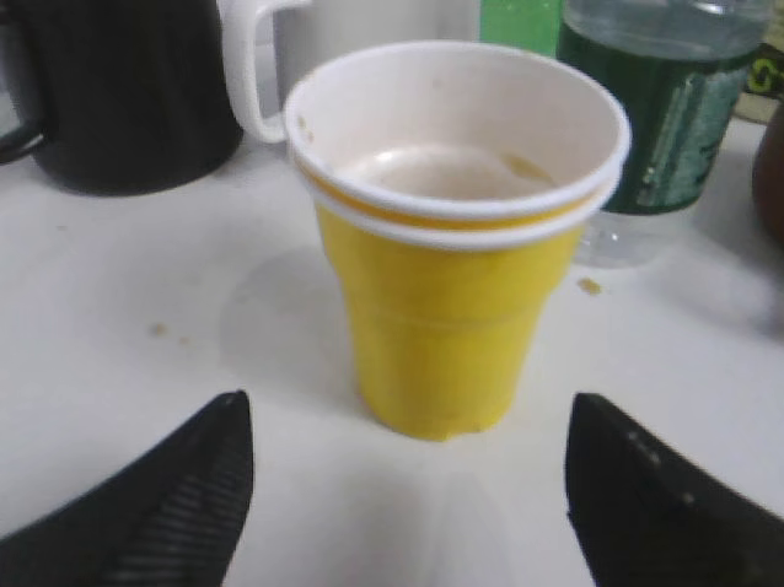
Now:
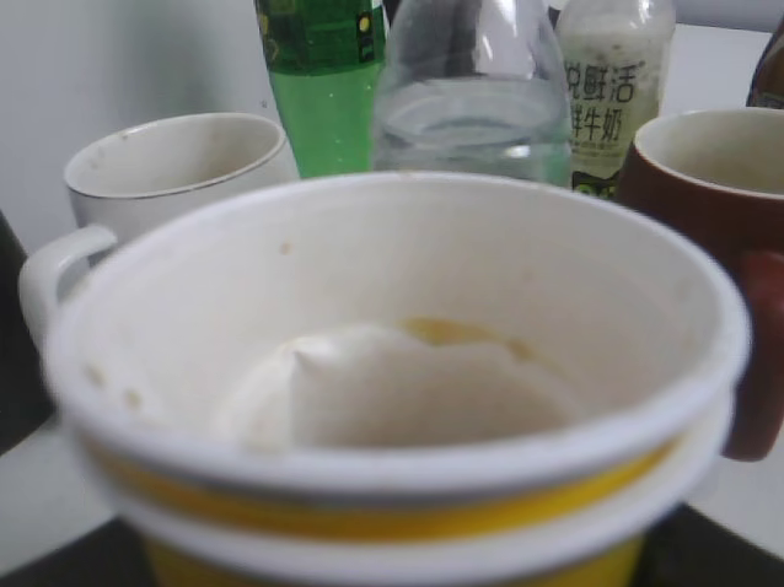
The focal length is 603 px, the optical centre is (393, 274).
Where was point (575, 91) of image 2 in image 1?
out of view
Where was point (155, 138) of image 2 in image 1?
out of view
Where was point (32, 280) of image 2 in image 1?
[238, 17]
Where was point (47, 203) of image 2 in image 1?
out of view
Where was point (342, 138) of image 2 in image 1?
out of view
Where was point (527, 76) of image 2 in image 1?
out of view
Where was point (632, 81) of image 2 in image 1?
out of view
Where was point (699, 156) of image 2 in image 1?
out of view
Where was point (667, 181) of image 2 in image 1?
out of view
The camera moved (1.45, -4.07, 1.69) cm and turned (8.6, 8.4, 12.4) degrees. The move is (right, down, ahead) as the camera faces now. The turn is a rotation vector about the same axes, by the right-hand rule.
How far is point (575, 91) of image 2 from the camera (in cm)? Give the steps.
Match in image 1: out of view, so can't triangulate
Depth ≈ 28.3 cm
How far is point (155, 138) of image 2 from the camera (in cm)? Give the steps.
Match in image 1: out of view, so can't triangulate
Depth ≈ 26.0 cm
